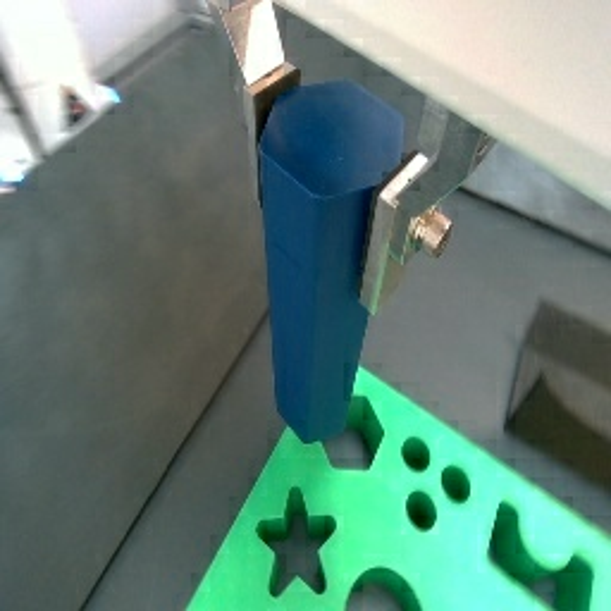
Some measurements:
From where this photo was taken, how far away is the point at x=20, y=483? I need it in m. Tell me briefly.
Along the camera's viewing axis, the point at x=20, y=483 is 0.258m out.
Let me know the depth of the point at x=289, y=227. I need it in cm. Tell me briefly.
The range from the camera to the point at x=289, y=227 is 13.0cm.
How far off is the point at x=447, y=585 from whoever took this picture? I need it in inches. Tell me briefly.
The camera sees the point at x=447, y=585 at a depth of 9.6in.
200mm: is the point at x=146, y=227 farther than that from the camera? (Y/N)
Y
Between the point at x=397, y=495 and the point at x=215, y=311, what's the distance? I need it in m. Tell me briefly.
The real-world distance between the point at x=397, y=495 and the point at x=215, y=311 is approximately 0.207m.
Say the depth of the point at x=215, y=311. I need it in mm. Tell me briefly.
From the lens, the point at x=215, y=311 is about 368mm away.
